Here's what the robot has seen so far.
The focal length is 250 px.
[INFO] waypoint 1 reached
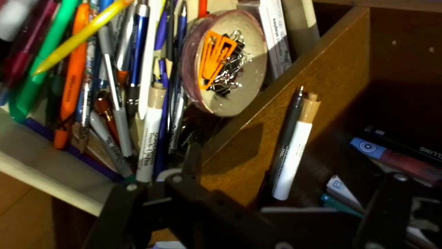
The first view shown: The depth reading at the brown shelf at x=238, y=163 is 9.2 inches.
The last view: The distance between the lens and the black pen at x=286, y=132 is 9.7 inches.
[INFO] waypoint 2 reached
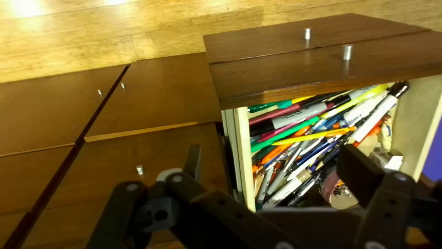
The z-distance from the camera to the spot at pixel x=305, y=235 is 3.3 inches.
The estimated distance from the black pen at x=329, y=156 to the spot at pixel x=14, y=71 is 57.4 inches.
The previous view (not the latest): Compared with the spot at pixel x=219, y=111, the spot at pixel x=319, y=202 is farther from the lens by 3.0 inches.
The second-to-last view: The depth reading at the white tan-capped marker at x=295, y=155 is 9.9 inches.
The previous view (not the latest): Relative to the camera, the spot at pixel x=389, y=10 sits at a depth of 8.8 inches.
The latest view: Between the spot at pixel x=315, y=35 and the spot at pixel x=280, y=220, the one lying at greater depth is the spot at pixel x=315, y=35.
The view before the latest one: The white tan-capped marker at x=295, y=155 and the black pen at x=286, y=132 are 1.0 inches apart.
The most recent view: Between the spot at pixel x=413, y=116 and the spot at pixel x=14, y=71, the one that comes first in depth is the spot at pixel x=413, y=116.
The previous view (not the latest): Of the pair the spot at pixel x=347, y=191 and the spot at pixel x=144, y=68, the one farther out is the spot at pixel x=347, y=191.
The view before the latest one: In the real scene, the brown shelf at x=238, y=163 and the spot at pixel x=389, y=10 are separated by 7.5 inches, point to point.
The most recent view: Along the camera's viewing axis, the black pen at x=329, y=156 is 17.8 inches out.
